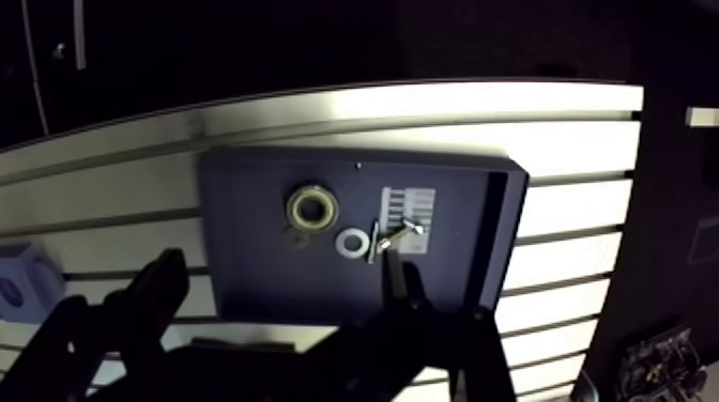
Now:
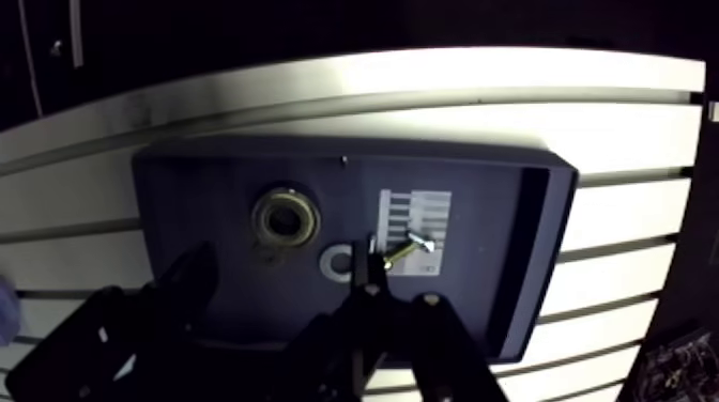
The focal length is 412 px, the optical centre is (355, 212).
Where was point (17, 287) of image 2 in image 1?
[65, 270]
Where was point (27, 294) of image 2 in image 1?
[73, 276]
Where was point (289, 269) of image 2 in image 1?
[311, 248]
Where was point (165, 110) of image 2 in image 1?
[218, 124]
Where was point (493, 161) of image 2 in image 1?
[465, 168]
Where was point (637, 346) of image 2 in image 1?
[594, 320]
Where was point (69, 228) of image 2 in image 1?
[122, 217]
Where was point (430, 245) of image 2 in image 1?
[419, 229]
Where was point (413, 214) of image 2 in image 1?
[406, 205]
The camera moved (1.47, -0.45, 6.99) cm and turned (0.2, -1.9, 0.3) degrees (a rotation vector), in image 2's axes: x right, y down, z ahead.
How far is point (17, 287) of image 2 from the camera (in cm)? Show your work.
Match in image 1: (65, 270)
Lens distortion: too large to triangulate
Depth ≈ 23.8 cm
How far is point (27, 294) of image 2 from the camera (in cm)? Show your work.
Match in image 1: (73, 276)
Lens distortion: too large to triangulate
Depth ≈ 24.5 cm
